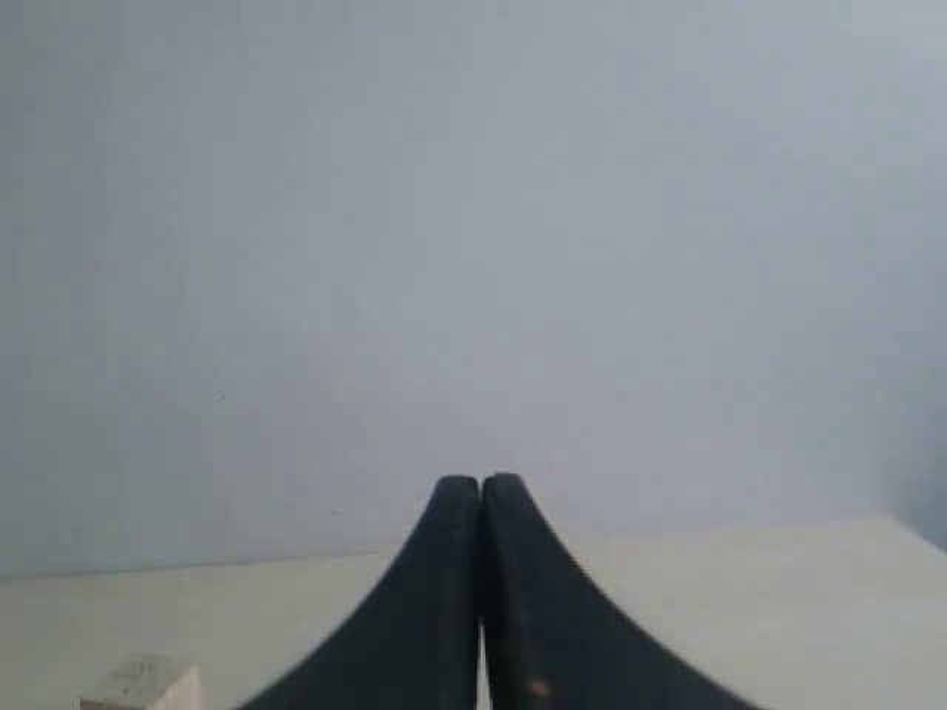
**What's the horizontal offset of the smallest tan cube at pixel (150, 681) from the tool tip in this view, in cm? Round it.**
20 left

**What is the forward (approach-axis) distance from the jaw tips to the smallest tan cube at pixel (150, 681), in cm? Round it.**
26

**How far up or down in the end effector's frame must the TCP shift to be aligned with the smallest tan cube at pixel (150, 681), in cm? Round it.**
30 down

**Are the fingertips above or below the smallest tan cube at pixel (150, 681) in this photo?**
above

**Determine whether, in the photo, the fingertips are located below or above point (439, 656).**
above

